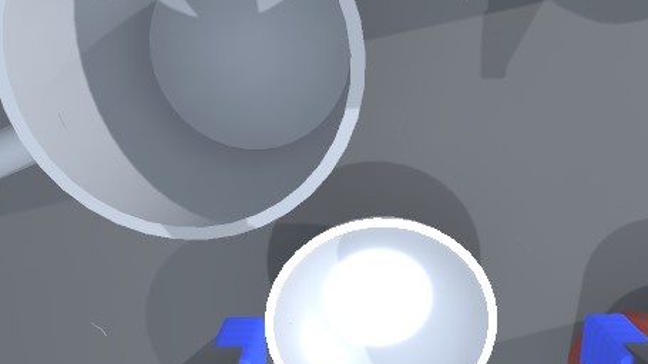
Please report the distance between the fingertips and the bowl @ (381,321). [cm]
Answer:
10.9 cm
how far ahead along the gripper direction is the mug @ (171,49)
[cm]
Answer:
9.5 cm
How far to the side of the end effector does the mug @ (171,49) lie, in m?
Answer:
Left by 0.079 m
